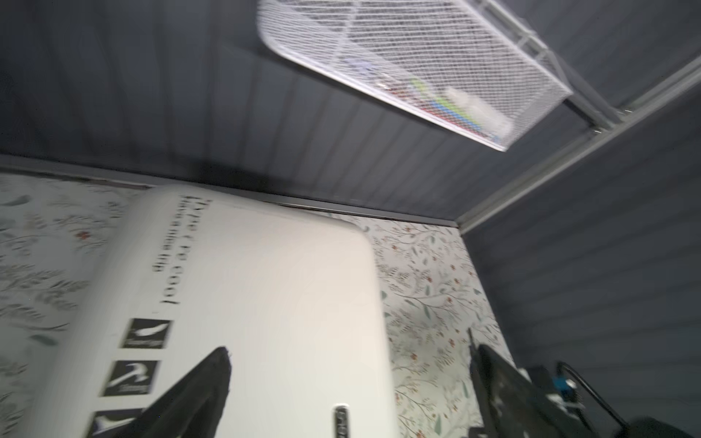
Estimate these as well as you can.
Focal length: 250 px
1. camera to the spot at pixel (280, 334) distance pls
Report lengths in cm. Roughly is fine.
23
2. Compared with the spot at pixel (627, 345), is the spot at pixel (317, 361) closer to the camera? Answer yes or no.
yes
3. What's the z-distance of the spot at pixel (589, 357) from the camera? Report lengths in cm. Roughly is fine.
59
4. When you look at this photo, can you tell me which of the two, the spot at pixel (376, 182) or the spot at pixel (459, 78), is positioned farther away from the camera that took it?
spot at pixel (376, 182)
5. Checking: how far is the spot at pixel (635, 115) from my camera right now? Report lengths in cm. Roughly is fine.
54
